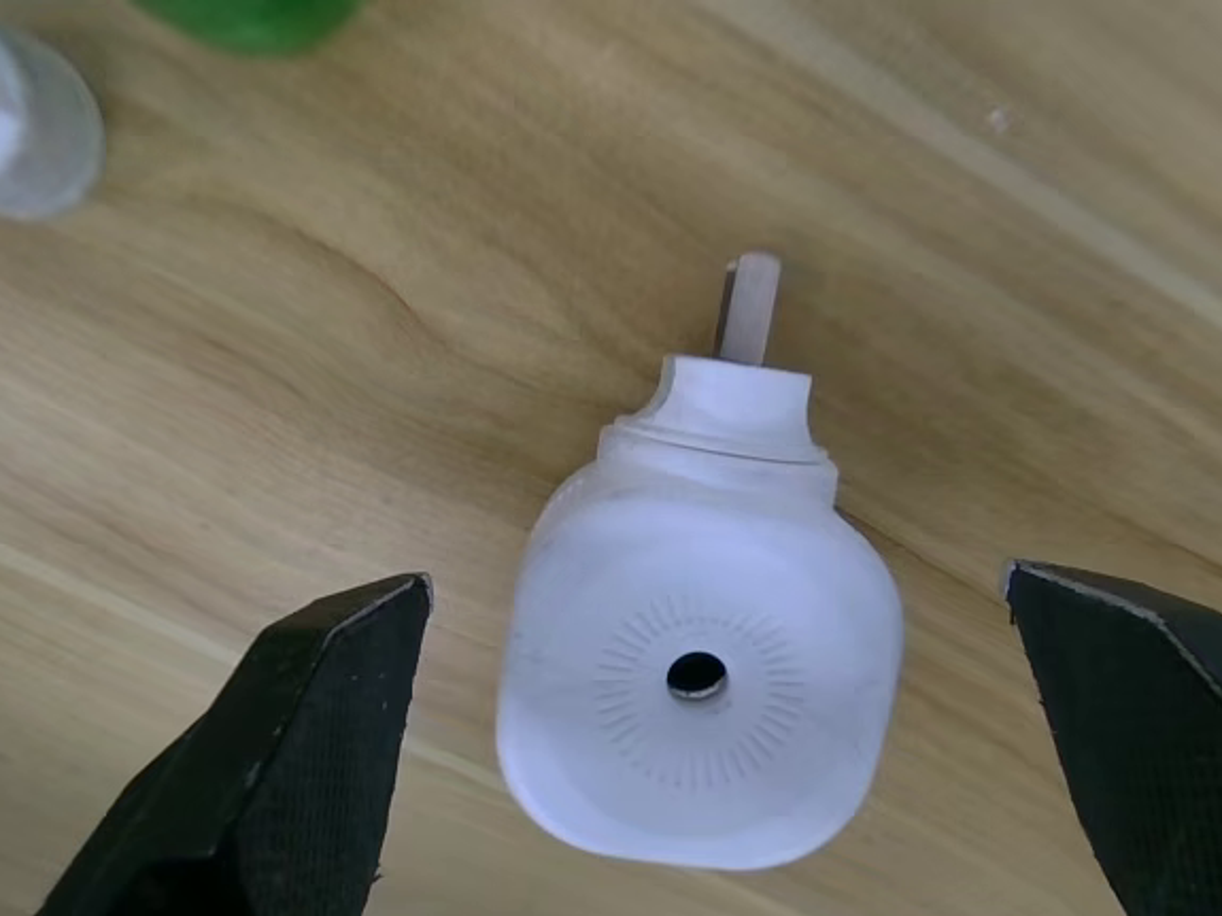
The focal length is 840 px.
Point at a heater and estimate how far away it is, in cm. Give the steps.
Position in the image: (698, 674)
Edge pixels: (671, 863), (765, 256)
Span in the image = √((765 - 671)² + (863 - 256)²) = 614 px
Actual span ≈ 8.8 cm
Distance = focal length · actual span / span in the image = 840 · 8.8 / 614 = 12.0 cm
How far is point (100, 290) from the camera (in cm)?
13.1
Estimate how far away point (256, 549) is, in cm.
14.4
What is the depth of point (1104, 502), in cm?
15.1
